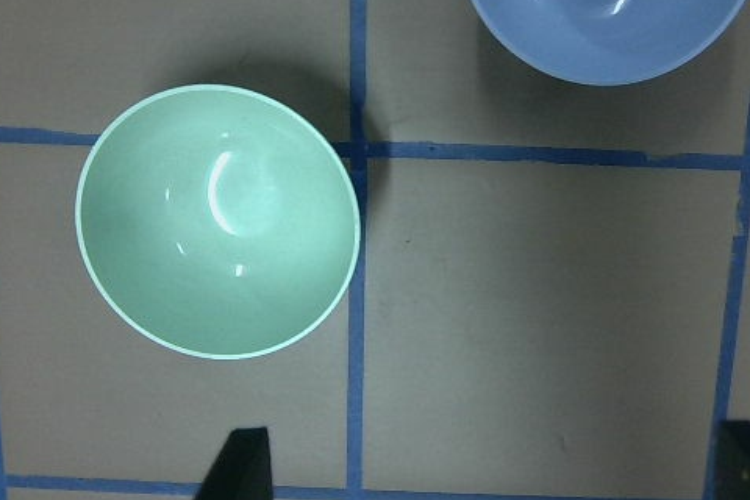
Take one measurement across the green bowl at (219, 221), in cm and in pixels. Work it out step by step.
Real size ≈ 15.0 cm
Opposite edges: (115, 120), (317, 322)
Size in the image = √((317 − 115)² + (322 − 120)²) = 286 px
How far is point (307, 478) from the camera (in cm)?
49.0
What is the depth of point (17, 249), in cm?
45.9
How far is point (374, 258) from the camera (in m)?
0.46
